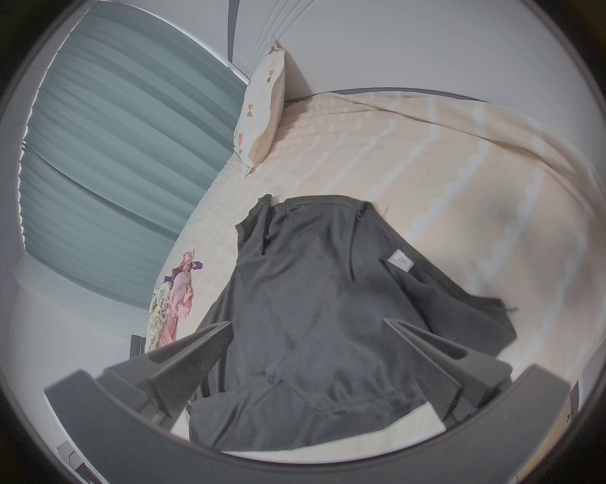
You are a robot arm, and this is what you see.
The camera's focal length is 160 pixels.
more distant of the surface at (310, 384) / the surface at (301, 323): the surface at (301, 323)
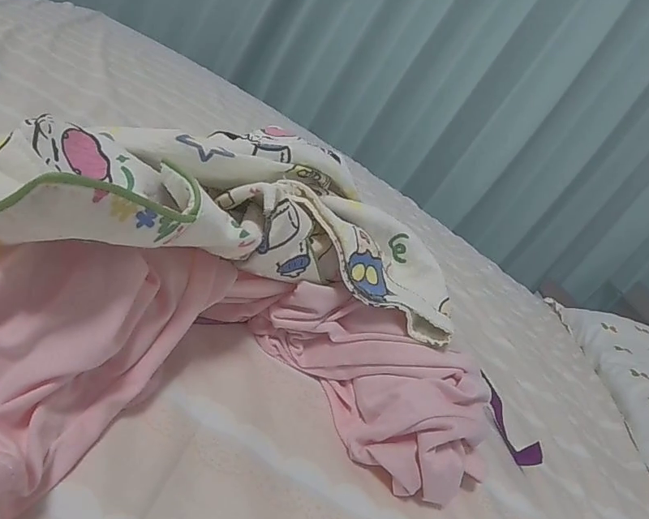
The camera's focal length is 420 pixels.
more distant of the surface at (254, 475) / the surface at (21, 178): the surface at (254, 475)
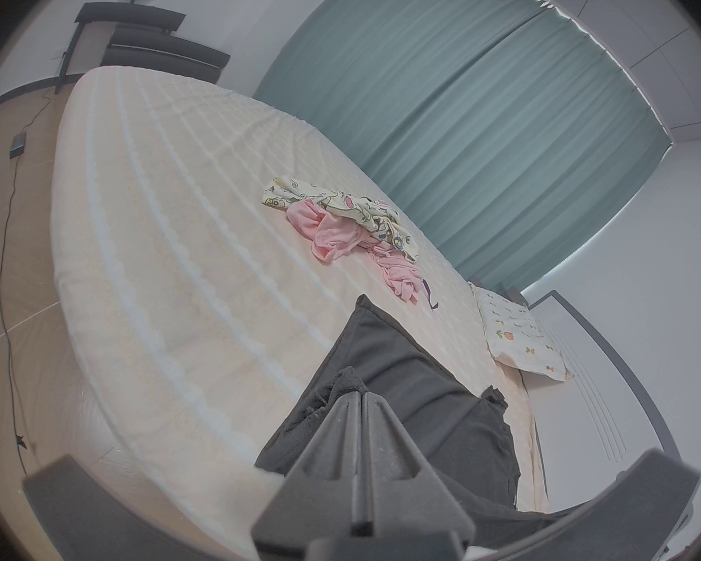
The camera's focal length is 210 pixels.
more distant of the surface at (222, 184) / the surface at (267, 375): the surface at (222, 184)
